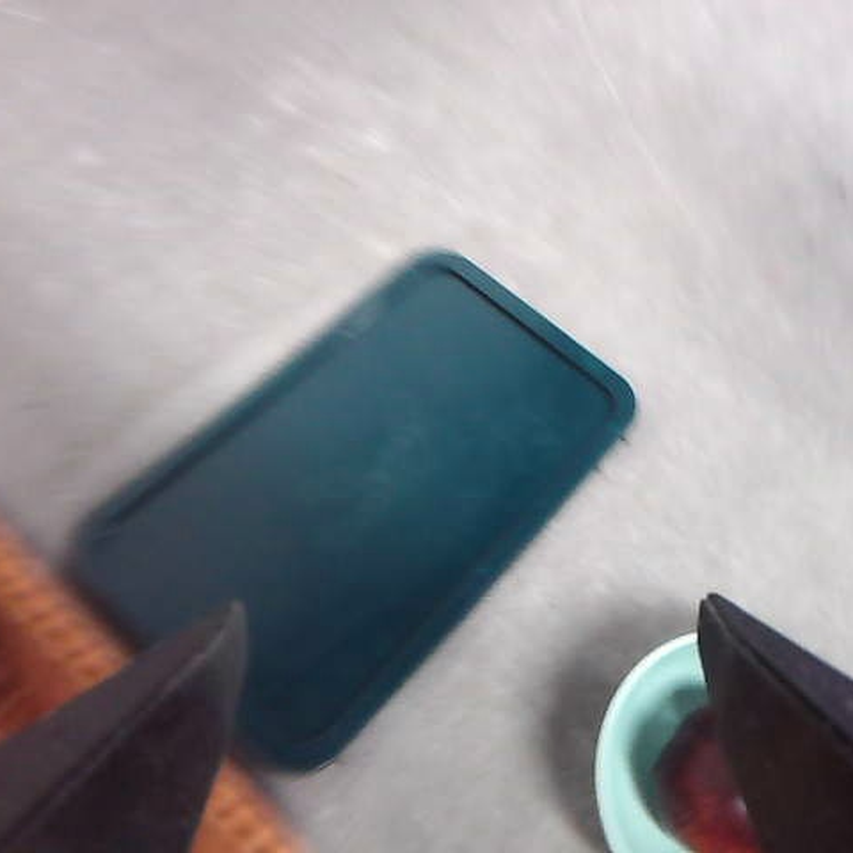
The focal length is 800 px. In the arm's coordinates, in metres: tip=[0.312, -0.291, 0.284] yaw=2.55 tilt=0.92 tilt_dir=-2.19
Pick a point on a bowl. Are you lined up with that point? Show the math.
Bowl: pixel (622, 747)
Spot straight below the gripper: (458, 822)
Offset right in the picture: about 0.074 m
Offset up in the picture: about 0.030 m
Picture right, in the arm's axes = (cos(yaw), sin(yaw)) = (cos(2.55), sin(2.55)) = (-0.830, 0.558)
Picture up, in the arm's axes = (-sin(yaw), cos(yaw)) = (-0.558, -0.830)
Move = offset right * picture right + offset up * picture up = 0.074 * (-0.830, 0.558) + 0.030 * (-0.558, -0.830) = (-0.078, 0.016) m
Target = tip + move = (0.312, -0.291) + (-0.078, 0.016) = (0.234, -0.275) m
Length of the move = sqrt((-0.078)^2 + 0.016^2) = 0.080 m
Lined up (within 0.02 m)? 0.080 >= 0.02, so no
